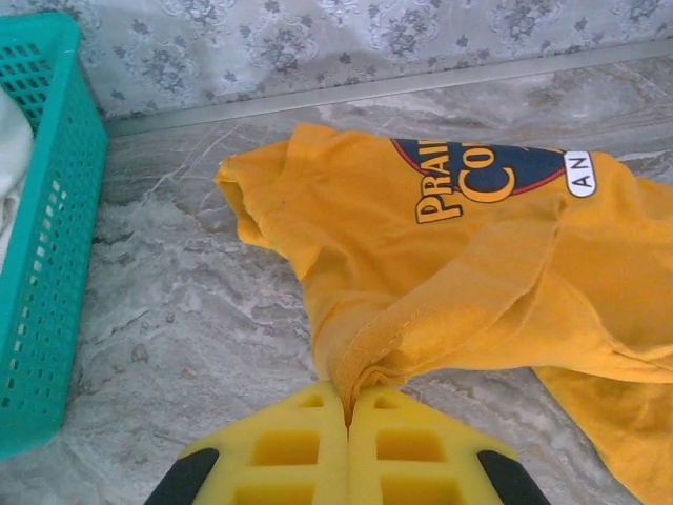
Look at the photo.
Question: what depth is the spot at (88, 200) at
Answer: From the viewpoint of this photo, the spot at (88, 200) is 0.351 m away.

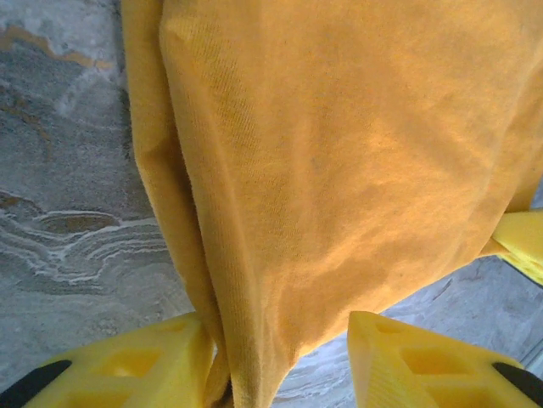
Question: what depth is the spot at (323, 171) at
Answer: From the viewpoint of this photo, the spot at (323, 171) is 0.110 m away.

